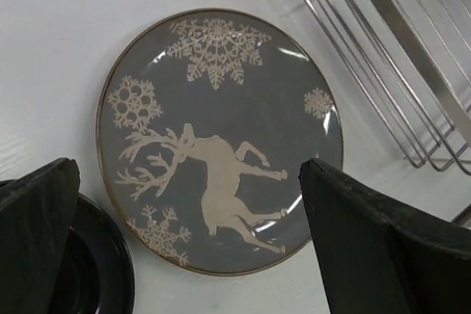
> If the goal is alignment with the grey deer plate located at (215, 109), is the correct sideways move for the gripper right or left?
right
> From the camera's view, is my hand to the left of the black plate located at (90, 310)?
No
> On screen, must the grey deer plate located at (215, 109) move down or up to reach the black plate located at (90, 310)?
down
